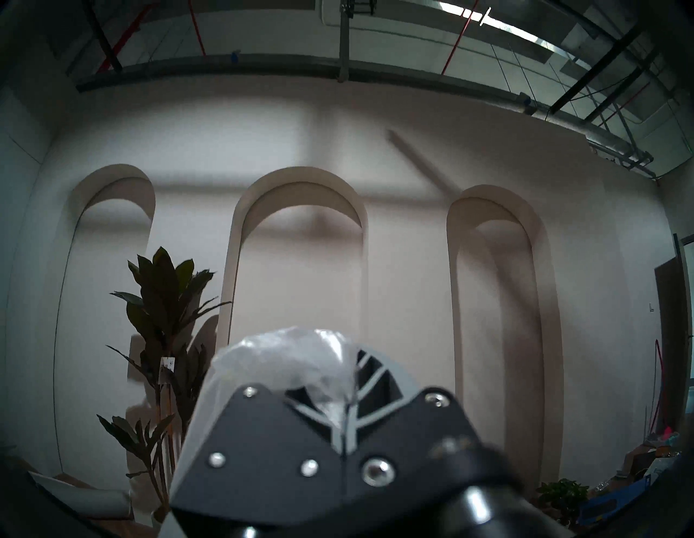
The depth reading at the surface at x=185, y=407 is one hundred thirteen centimetres.
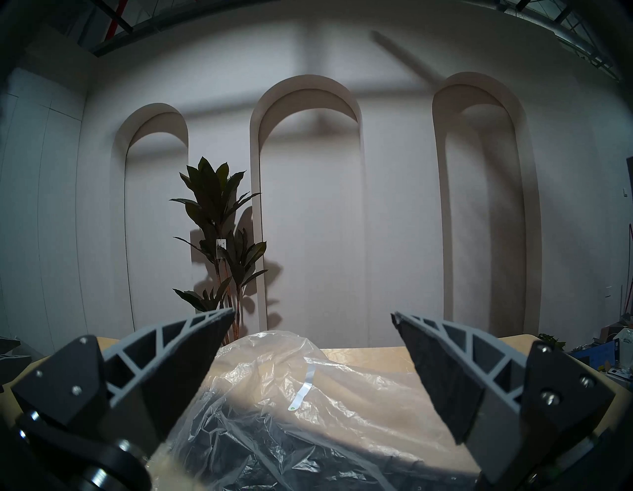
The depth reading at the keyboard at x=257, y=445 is twenty-two centimetres.
